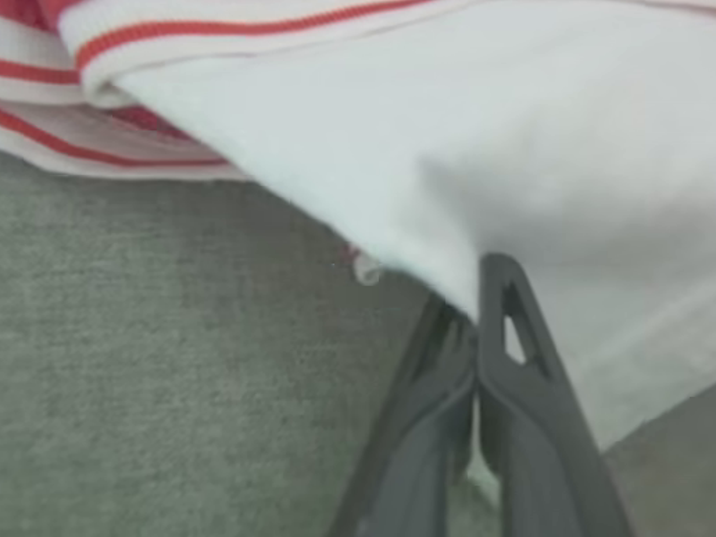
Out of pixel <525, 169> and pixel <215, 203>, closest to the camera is pixel <525, 169>.
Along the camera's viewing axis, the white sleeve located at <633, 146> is 4.4 inches out.
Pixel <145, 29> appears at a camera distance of 4.5 inches.
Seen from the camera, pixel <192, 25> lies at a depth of 4.6 inches.
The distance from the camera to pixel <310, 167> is 4.1 inches.
